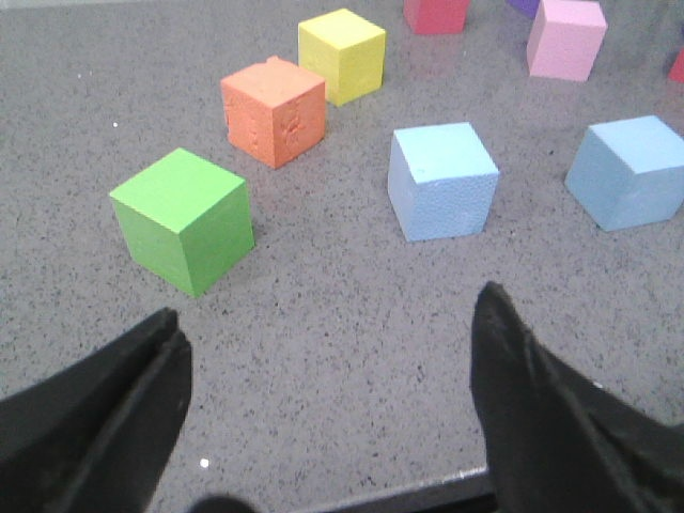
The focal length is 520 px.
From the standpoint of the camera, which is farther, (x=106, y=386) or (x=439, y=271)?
(x=439, y=271)

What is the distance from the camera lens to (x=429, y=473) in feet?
0.896

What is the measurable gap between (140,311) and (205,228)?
72 millimetres

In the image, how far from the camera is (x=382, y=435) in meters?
0.286

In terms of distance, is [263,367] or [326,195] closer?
[263,367]

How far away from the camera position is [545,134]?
493 mm

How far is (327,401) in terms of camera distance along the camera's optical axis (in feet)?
0.982

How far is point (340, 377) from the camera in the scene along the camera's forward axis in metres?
0.310

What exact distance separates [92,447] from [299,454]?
219 millimetres

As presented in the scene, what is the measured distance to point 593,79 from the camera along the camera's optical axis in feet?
1.864

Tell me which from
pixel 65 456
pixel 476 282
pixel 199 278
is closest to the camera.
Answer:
pixel 65 456

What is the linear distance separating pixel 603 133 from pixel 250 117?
10.64 inches

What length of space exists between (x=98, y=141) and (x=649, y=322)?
0.453m

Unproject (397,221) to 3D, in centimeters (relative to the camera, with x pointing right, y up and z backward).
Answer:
(4.2, 0.9, -40.6)

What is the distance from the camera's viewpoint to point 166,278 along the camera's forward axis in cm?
35.3

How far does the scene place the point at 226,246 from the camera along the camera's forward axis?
1.149 ft

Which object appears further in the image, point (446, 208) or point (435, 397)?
point (446, 208)

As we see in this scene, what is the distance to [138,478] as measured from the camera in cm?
8.8

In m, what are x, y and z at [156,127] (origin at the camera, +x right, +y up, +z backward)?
(-0.171, 0.096, -0.483)

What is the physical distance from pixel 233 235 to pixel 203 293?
0.043 meters

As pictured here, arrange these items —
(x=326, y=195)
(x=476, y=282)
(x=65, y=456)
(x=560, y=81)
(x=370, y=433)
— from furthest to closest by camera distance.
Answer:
1. (x=560, y=81)
2. (x=326, y=195)
3. (x=476, y=282)
4. (x=370, y=433)
5. (x=65, y=456)

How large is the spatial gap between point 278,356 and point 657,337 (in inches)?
9.48

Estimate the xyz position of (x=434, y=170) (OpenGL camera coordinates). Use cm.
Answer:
(6.2, 4.2, -35.7)
